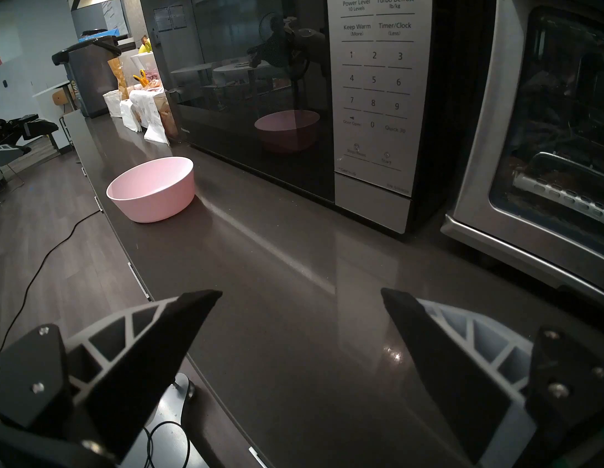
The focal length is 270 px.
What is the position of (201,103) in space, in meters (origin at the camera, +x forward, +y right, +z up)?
(0.405, -0.161, 0.209)

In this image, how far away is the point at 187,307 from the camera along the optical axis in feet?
0.300

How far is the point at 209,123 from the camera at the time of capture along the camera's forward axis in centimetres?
41.9

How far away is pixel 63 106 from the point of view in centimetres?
326.8

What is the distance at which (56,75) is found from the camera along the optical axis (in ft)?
9.594

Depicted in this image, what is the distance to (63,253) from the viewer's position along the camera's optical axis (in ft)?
5.653

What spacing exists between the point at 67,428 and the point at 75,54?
1453 millimetres

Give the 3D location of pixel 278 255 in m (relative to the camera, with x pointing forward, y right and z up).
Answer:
(0.270, -0.024, -0.022)

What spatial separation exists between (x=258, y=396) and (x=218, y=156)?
1.391 feet

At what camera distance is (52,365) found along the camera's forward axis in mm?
45

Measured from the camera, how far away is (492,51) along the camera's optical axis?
131 mm

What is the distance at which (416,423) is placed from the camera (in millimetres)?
148

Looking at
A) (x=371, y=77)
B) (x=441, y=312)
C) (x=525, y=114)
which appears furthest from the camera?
(x=371, y=77)

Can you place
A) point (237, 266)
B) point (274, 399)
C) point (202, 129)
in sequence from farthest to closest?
1. point (202, 129)
2. point (237, 266)
3. point (274, 399)

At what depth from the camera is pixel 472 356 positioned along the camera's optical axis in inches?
2.55

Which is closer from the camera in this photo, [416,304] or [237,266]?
[416,304]

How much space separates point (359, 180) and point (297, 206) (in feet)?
0.327

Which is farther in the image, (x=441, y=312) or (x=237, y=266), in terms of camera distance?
(x=237, y=266)

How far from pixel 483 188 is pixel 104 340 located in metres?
0.219

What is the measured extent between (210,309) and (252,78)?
0.911ft

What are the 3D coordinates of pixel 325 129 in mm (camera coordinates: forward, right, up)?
(252, 23, 101)

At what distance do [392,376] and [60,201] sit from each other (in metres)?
3.380

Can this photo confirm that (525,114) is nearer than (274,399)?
Yes
